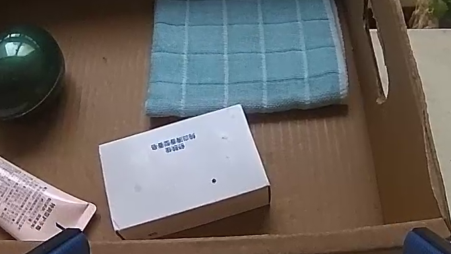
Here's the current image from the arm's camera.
approx. length of the white box (inches): 4
the tube depth estimate (inches): 11
the white box depth estimate (inches): 11
camera range to the cloth at (256,38) (inches): 14
